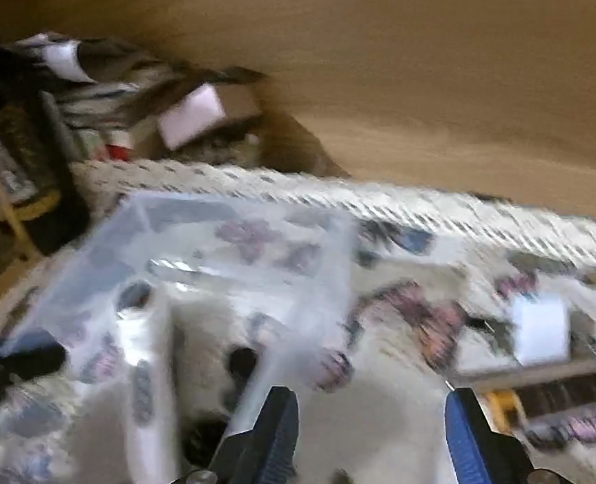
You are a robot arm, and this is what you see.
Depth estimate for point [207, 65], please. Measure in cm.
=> 41.7 cm
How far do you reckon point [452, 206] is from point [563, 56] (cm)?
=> 16.2 cm
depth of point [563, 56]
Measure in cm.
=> 27.3 cm
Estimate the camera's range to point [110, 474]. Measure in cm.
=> 20.2 cm
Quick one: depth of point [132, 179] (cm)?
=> 39.0 cm
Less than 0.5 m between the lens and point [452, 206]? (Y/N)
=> Y
